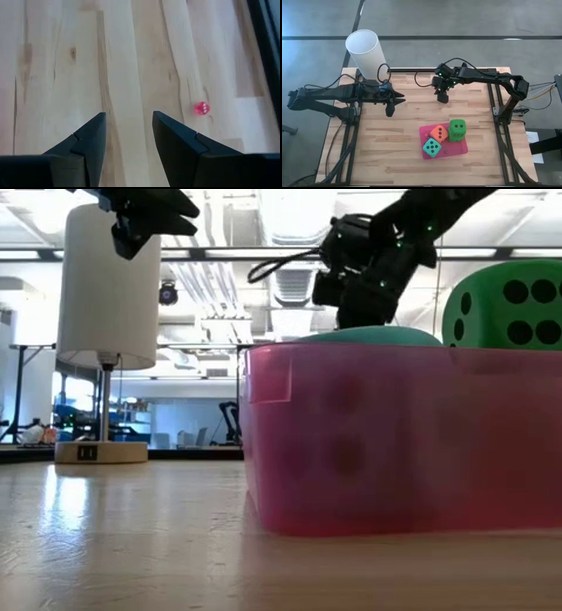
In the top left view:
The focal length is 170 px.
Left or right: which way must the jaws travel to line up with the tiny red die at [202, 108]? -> right
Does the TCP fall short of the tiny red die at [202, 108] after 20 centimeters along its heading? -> No.
